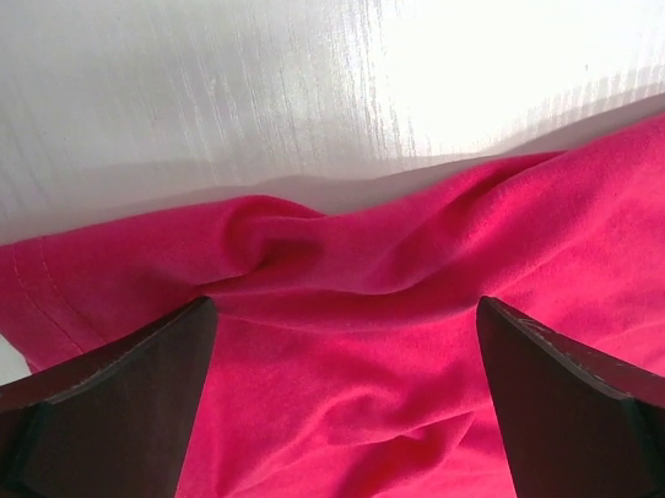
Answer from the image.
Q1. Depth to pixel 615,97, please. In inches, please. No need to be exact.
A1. 6 in

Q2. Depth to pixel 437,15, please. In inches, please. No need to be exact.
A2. 5 in

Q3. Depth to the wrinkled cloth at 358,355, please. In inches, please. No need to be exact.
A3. 7 in

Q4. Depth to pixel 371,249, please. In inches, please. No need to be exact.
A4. 6 in

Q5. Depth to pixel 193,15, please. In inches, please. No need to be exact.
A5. 5 in

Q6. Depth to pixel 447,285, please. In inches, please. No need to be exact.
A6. 6 in

